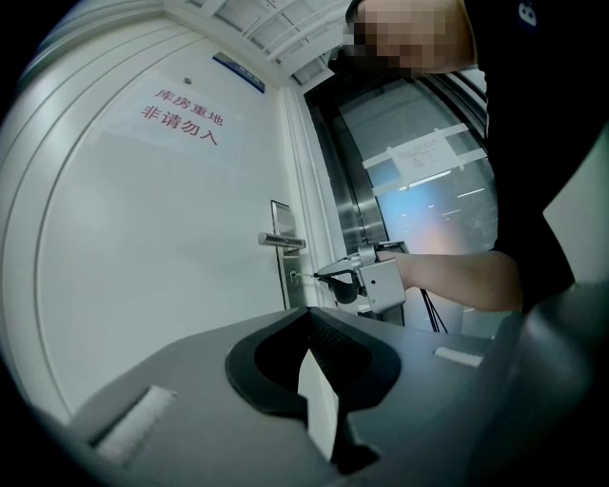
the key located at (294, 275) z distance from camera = 35.6 cm.
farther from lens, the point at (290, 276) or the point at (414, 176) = The point at (414, 176).
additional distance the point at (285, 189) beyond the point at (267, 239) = 19.2 cm.
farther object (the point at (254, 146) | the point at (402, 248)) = The point at (254, 146).
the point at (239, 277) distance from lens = 24.6 cm.
